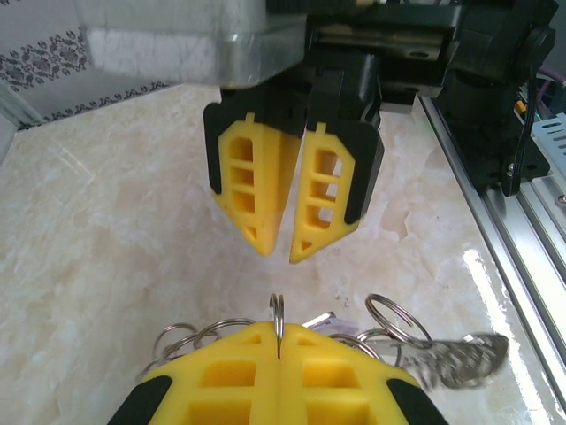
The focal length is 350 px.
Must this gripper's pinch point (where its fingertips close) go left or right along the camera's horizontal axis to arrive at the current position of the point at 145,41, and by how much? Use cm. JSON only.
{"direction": "left", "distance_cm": 2.7}

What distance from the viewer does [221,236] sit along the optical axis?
1.341 ft

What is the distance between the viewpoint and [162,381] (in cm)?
6.3

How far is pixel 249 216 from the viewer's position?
15.0cm

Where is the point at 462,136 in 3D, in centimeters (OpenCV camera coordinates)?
(20.6, -8.7, 38.3)

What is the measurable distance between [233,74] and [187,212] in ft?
1.284

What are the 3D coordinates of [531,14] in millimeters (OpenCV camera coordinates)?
(198, -156, 268)

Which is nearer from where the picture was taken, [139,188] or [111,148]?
[139,188]

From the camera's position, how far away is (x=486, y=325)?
28.8 cm

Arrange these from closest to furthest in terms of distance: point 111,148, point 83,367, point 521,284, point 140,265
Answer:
point 521,284 → point 83,367 → point 140,265 → point 111,148

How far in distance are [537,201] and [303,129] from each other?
0.285m

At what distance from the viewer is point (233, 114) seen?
13.3 cm

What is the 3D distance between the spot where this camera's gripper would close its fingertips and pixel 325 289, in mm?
255

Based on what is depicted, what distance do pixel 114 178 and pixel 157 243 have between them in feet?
0.523

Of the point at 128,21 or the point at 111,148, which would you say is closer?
the point at 128,21

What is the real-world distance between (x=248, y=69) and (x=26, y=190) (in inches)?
25.09

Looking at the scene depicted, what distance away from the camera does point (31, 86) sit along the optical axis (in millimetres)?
679

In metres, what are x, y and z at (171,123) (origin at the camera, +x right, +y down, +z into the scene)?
(-0.169, -0.147, 0.554)

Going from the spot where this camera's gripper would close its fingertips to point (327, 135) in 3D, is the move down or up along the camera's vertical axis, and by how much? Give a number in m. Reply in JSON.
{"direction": "up", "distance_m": 0.062}

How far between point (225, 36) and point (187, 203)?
1.327 ft

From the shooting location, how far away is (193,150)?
19.85 inches

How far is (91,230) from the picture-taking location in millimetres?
473

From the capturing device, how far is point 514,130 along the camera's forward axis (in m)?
0.366

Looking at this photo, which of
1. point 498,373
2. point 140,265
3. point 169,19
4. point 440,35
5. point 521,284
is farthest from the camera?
point 140,265

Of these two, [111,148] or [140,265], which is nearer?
[140,265]

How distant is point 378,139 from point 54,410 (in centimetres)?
41.4

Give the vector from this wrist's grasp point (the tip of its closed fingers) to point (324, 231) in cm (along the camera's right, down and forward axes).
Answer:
(1.8, -2.8, 4.6)
